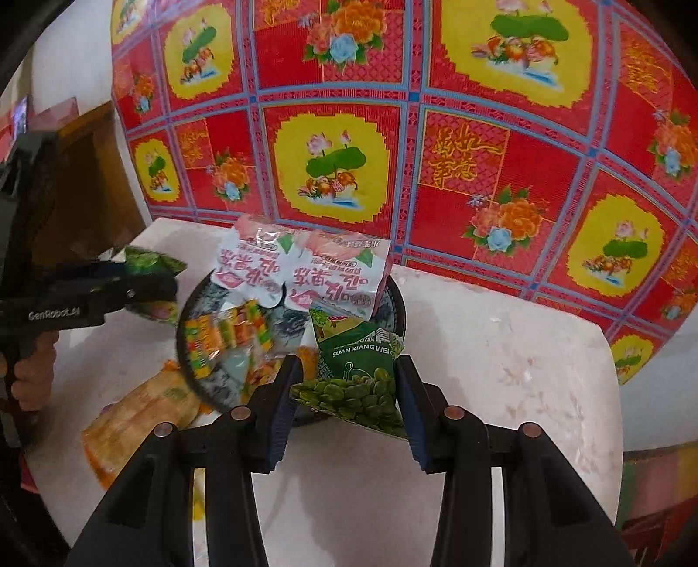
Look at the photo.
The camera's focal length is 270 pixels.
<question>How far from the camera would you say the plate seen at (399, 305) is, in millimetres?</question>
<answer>193 millimetres</answer>
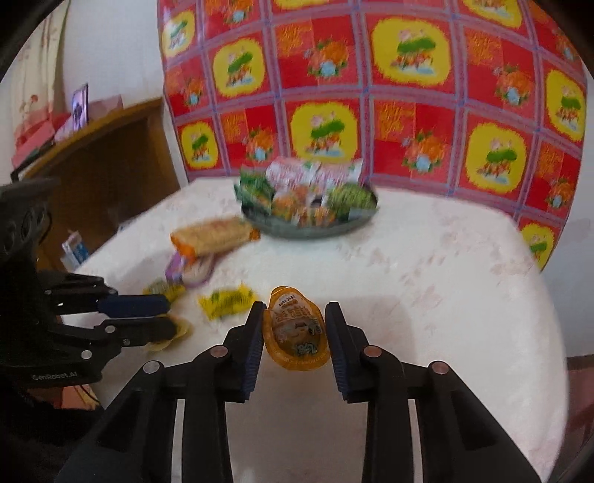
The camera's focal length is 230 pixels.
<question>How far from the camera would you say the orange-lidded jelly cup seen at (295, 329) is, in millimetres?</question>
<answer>111 millimetres</answer>
